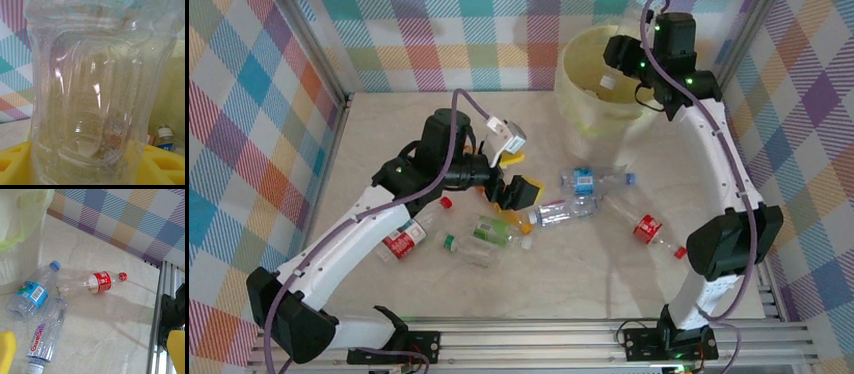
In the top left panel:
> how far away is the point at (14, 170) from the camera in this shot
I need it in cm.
6.0
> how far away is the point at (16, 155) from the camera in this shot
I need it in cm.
6.9
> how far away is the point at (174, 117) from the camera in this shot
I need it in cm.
31.9
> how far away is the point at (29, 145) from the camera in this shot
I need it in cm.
8.1
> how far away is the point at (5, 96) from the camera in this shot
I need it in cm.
53.9
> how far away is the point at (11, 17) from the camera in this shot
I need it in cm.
29.7
